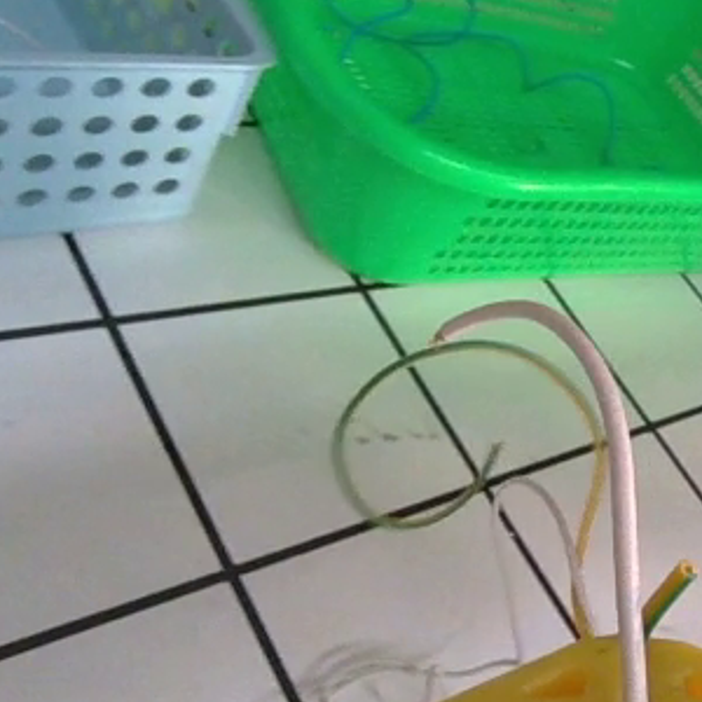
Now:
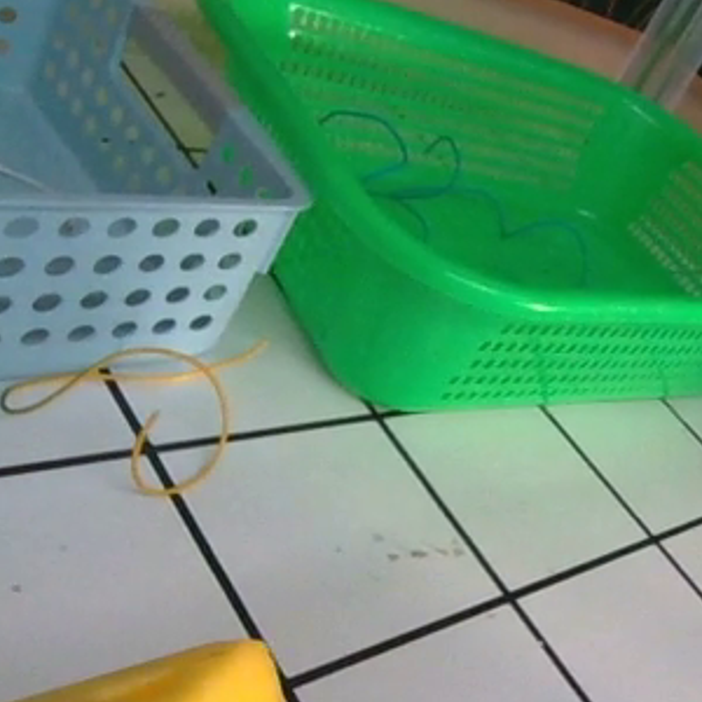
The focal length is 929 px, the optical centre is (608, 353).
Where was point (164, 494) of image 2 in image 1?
[124, 370]
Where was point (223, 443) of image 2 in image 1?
[194, 315]
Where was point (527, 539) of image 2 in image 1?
[510, 423]
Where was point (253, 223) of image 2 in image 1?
[210, 83]
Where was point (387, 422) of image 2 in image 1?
[372, 295]
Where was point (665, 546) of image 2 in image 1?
[662, 434]
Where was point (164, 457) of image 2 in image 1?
[130, 329]
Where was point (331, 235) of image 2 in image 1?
[305, 94]
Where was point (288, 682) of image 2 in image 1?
[235, 568]
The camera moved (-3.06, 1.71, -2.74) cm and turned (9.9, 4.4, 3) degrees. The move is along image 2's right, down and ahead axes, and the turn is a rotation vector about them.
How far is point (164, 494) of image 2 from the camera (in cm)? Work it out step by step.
Match in image 1: (124, 370)
Lens distortion: small
With the camera's turn undone = (124, 370) rotated by (-9.9, -4.4, -3) degrees = (24, 567)
Shift in x = 24 - 164 = -140 px
Pixels from centre = 24 - 608 = -584 px
Depth = (focal length * move right - pixels from centre * move ahead) / shift = (929 * (-3.06) - (-584) * (-2.74)) / (-140) = (-2842.74 - 1600.16) / (-140) = -4442.9 / (-140) = 31.7 cm
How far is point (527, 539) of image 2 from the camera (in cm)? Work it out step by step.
Match in image 1: (510, 423)
Lens distortion: small
With the camera's turn undone = (510, 423) rotated by (-9.9, -4.4, -3) degrees = (441, 597)
Shift in x = 441 - 527 = -86 px
Pixels from centre = 441 - 608 = -167 px
Depth = (focal length * move right - pixels from centre * move ahead) / shift = (929 * (-3.06) - (-167) * (-2.74)) / (-86) = (-2842.74 - 457.58) / (-86) = -3300.32 / (-86) = 38.4 cm
